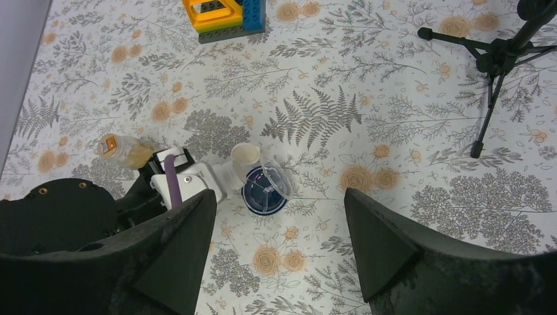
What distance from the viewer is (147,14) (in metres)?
0.58

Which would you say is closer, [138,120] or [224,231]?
[224,231]

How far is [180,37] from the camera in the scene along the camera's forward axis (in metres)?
0.55

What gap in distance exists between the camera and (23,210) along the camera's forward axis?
0.17 m

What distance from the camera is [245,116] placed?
0.47 m

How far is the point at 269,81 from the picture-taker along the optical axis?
18.61 inches

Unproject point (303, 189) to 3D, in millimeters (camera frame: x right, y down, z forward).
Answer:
(32, 42, 421)

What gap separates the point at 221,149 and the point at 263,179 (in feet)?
0.31

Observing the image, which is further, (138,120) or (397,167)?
(138,120)

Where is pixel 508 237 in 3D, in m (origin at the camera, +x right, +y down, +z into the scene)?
(0.275, 0.093, 0.339)

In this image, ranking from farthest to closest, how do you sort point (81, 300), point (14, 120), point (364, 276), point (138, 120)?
point (14, 120)
point (138, 120)
point (364, 276)
point (81, 300)

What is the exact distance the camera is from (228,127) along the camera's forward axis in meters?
0.47

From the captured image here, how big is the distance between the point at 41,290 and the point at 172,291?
50mm

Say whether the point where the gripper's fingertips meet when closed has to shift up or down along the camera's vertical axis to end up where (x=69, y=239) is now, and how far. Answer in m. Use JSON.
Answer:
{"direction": "down", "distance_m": 0.033}

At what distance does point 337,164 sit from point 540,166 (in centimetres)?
24.6

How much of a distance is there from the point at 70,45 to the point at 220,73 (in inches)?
15.68

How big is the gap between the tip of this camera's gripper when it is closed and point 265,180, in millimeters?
280

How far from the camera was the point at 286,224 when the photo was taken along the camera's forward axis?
1.367ft

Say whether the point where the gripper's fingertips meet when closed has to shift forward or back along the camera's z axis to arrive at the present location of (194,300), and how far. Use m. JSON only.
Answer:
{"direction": "back", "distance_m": 0.032}

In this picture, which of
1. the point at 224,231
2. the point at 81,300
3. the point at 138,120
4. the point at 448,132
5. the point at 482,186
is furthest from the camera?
the point at 138,120

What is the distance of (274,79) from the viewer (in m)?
0.47

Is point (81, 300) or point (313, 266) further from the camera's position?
point (313, 266)

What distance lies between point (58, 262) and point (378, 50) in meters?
0.47

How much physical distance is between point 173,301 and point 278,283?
1.097ft

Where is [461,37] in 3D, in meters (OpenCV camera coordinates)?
(0.235, -0.161, 0.367)

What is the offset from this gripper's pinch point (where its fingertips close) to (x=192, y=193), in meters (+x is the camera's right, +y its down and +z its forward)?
(-0.075, 0.010, 0.093)

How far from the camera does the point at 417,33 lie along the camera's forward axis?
0.42 metres
